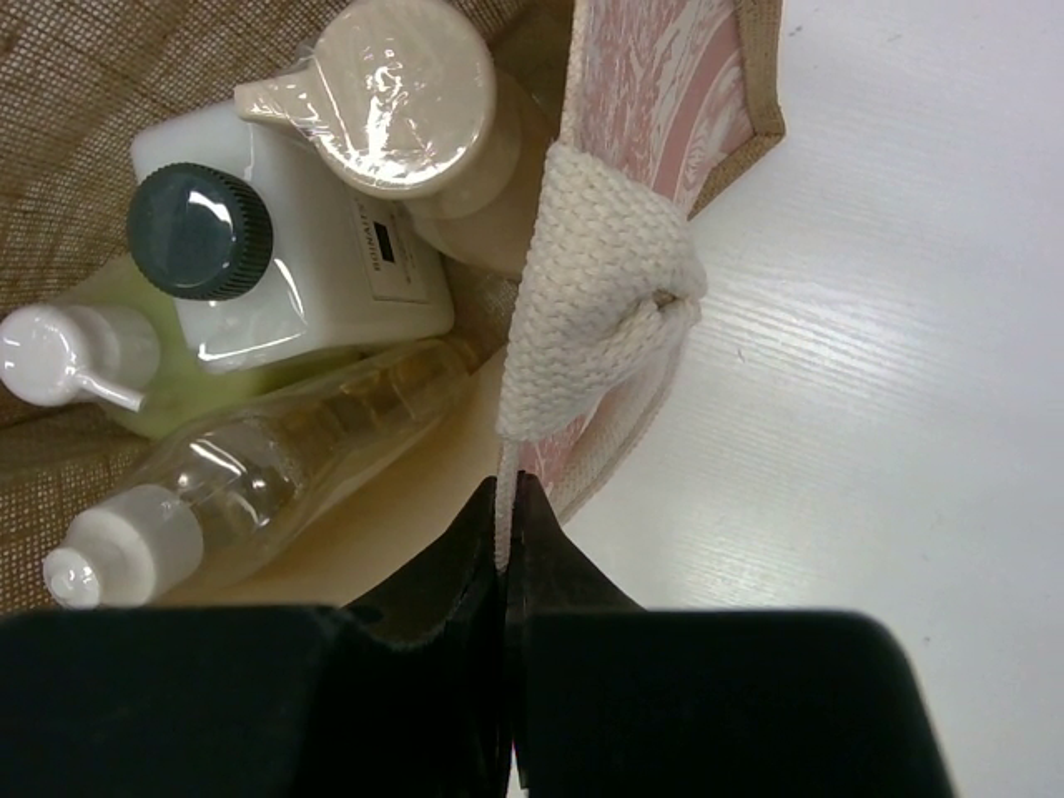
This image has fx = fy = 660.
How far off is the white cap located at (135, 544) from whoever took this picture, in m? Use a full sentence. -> The white cap located at (135, 544) lies at roughly 0.167 metres from the camera.
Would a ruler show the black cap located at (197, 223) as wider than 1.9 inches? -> No.
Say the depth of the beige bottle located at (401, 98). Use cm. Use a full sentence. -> In this image, the depth of the beige bottle located at (401, 98) is roughly 14.5 centimetres.
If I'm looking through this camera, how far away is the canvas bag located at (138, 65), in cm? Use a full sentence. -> The depth of the canvas bag located at (138, 65) is 20.2 centimetres.
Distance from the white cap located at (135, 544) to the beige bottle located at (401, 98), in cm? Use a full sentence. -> The vector from the beige bottle located at (401, 98) to the white cap located at (135, 544) has a length of 12.9 centimetres.
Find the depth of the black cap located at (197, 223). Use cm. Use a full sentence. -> Looking through the camera, the black cap located at (197, 223) is about 16.0 centimetres away.
